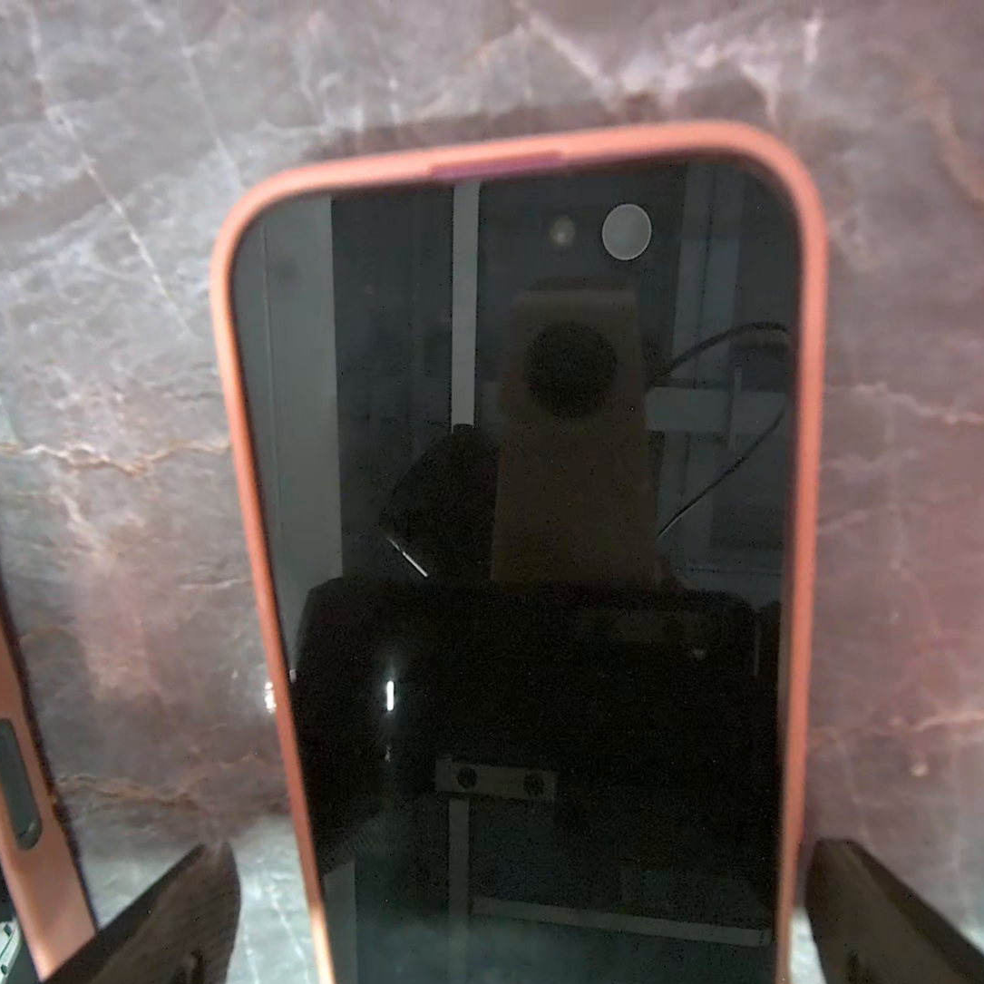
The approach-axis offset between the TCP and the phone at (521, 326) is 1.6 centimetres.
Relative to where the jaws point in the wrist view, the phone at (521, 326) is 7.5 centimetres up.
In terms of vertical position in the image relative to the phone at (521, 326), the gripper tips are further down.
